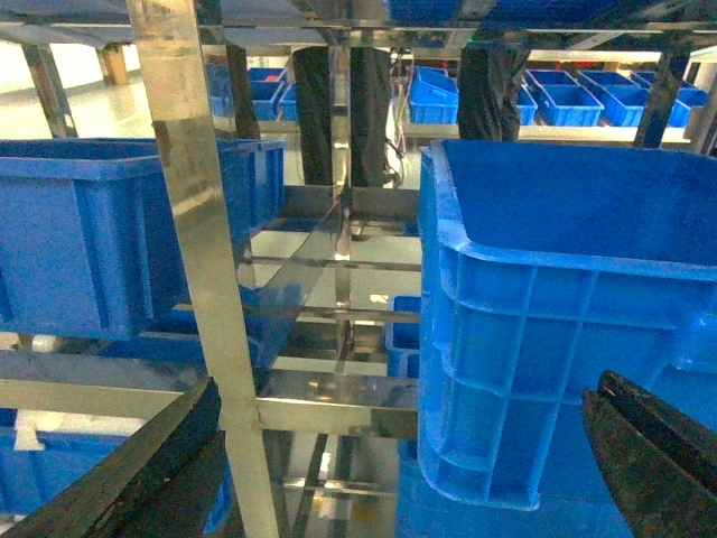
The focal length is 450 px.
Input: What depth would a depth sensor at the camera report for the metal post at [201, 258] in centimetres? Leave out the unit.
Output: 32.0
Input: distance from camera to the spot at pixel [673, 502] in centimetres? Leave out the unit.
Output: 7.8
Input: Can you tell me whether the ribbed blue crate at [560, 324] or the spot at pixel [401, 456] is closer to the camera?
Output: ribbed blue crate at [560, 324]
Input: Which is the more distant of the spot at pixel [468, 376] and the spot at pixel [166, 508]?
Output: spot at pixel [468, 376]
